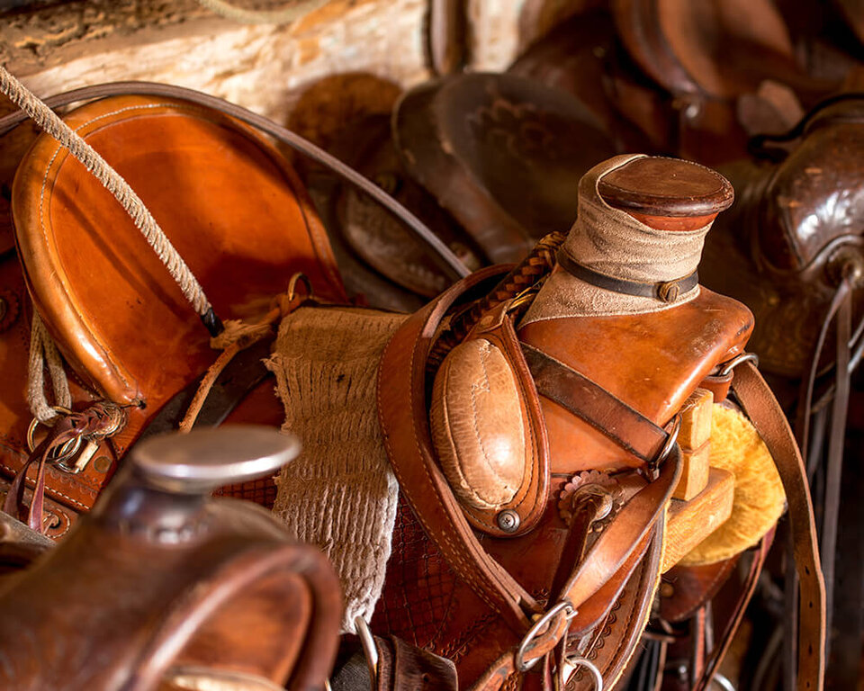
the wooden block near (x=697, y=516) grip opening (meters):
0.06
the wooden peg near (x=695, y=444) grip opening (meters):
0.03
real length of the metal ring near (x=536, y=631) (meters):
0.08
